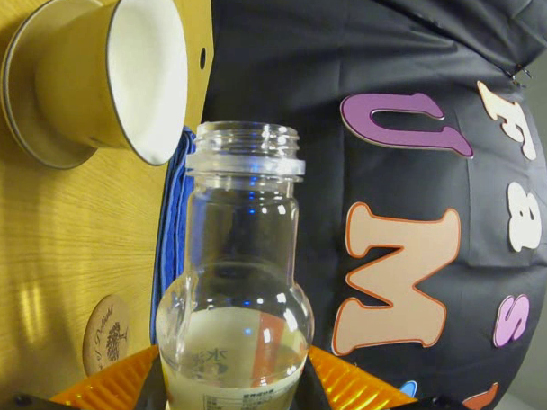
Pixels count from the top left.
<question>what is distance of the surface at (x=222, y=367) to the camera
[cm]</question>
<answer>8.2 centimeters.</answer>
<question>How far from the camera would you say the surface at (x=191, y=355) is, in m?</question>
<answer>Depth: 0.084 meters.</answer>
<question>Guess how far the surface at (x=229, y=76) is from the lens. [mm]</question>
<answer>676 millimeters, roughly.</answer>
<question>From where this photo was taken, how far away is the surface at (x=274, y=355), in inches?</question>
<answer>Roughly 3.5 inches from the viewpoint.</answer>
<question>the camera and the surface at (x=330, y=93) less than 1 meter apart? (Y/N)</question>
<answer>Y</answer>
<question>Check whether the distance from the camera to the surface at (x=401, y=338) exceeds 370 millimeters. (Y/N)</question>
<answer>Y</answer>
